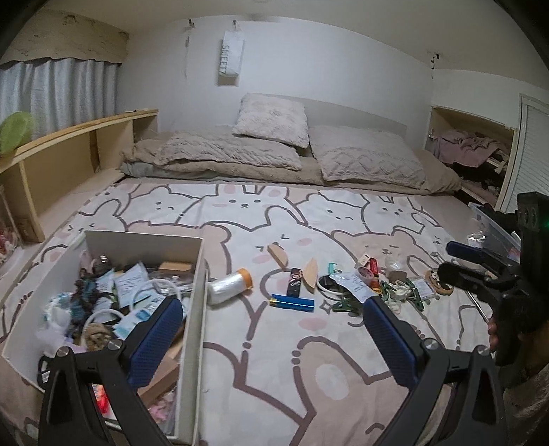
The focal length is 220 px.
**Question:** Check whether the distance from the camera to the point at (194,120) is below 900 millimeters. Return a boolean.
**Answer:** False

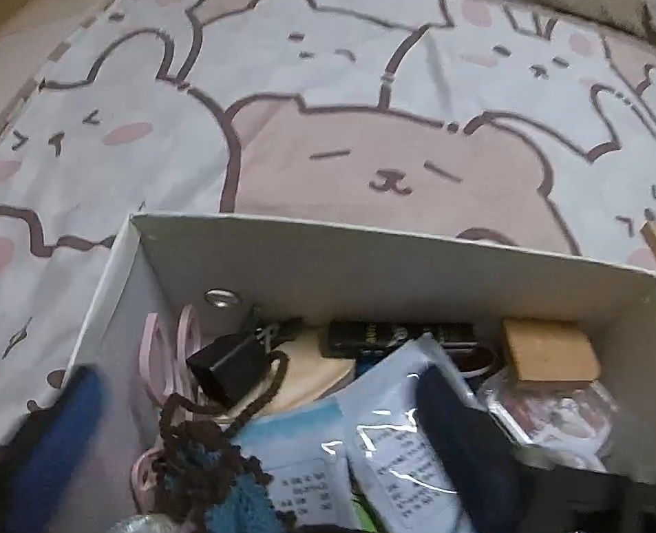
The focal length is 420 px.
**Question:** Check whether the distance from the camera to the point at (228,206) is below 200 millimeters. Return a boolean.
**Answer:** False

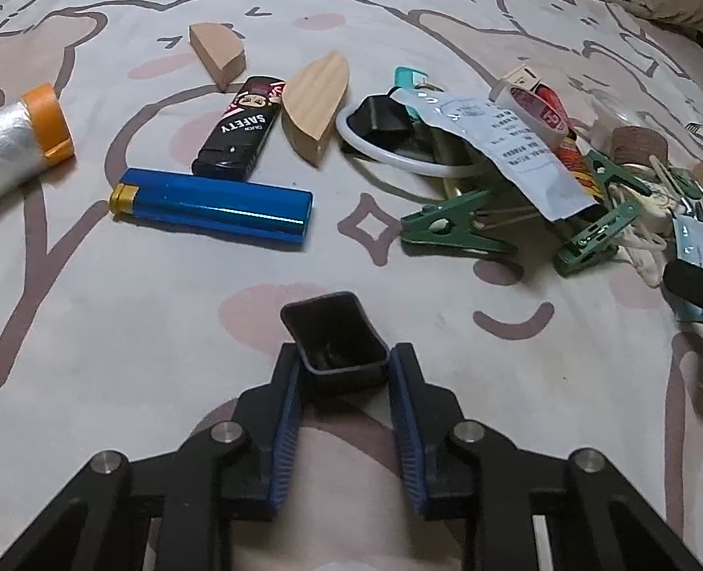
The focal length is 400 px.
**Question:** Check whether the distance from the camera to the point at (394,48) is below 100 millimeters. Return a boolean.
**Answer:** False

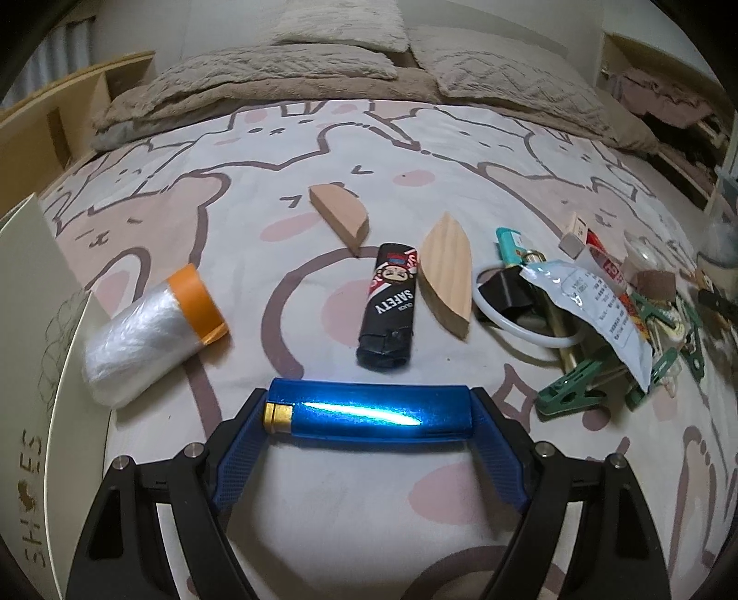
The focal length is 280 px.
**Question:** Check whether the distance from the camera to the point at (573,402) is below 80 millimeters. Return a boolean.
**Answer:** False

